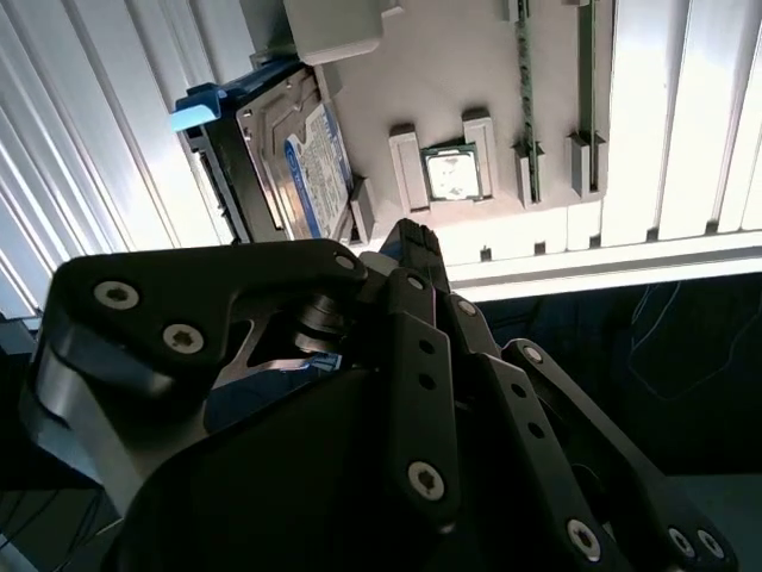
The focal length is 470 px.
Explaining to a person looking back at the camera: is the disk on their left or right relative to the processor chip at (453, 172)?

Right.

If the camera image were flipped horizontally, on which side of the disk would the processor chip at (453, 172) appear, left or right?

Left.

